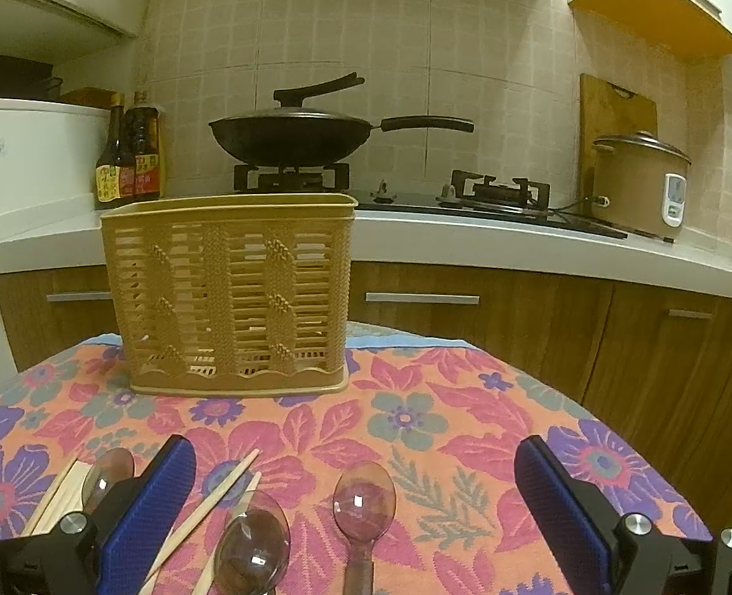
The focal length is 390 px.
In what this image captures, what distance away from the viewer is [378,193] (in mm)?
561

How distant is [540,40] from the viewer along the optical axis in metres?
0.876

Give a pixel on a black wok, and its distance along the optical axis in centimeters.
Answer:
(296, 135), 60.4 centimeters

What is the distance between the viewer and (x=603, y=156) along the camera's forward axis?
2.598 feet

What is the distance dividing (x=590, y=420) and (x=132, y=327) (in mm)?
371

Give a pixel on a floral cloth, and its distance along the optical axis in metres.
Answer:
(454, 495), 0.203 metres

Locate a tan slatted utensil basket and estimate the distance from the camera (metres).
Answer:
(231, 296), 0.259 metres

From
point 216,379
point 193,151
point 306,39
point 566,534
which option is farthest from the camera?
point 193,151

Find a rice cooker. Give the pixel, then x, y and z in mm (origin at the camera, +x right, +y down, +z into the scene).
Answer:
(640, 184), at (630, -276, 713)

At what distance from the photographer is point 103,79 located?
811mm

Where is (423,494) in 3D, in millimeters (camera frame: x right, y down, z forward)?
(34, 113, 204)

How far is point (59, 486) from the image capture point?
0.166m

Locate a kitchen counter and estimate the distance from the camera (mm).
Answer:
(488, 234), 450 mm

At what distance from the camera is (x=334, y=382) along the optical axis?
30.2 cm

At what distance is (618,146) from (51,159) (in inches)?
48.60

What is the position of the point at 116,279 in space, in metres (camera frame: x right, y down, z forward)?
(-0.182, -0.018, 0.244)

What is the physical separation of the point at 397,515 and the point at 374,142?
3.091ft

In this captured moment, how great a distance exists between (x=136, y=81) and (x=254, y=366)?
1.037m

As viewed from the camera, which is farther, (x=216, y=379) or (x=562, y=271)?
(x=562, y=271)

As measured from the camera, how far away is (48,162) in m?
0.556

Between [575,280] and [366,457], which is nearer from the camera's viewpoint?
[366,457]

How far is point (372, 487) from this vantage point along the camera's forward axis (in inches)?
8.20
